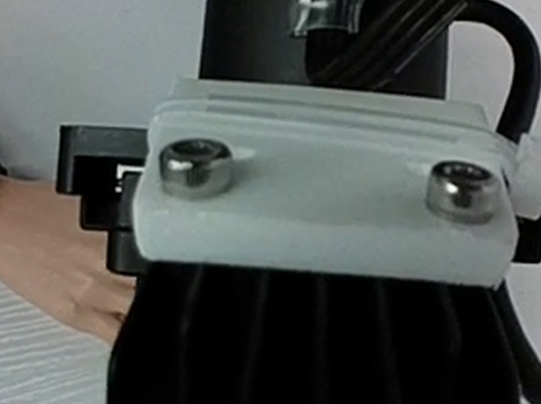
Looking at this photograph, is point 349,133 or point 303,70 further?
point 303,70

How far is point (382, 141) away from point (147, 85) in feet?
1.182

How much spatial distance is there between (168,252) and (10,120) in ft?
1.237

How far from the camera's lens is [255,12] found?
130 mm

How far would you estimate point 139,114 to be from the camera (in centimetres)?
40.3

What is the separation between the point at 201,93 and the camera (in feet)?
0.284

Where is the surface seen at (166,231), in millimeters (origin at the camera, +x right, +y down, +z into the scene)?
(-9, 3, 59)

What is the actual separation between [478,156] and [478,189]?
0.012m

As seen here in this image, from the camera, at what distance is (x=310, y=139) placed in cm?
7.0

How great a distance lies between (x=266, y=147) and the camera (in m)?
0.068

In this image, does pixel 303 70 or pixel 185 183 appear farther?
pixel 303 70

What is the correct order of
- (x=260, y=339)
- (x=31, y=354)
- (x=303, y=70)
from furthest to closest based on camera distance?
(x=31, y=354) > (x=303, y=70) > (x=260, y=339)

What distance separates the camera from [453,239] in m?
0.058

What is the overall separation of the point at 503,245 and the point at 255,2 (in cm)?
8.8

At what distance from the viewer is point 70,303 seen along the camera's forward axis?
0.320m

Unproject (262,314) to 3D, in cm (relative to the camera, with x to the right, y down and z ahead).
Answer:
(-0.1, 1.0, 5.6)

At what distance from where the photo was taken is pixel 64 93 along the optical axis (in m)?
0.408

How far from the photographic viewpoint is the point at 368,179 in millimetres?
64

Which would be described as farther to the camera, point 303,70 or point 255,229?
point 303,70

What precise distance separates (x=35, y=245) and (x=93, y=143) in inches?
8.86

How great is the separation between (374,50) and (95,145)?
5.3 cm

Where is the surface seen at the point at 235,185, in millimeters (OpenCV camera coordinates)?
(-3, -2, 62)

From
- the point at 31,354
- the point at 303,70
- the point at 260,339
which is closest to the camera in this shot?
the point at 260,339
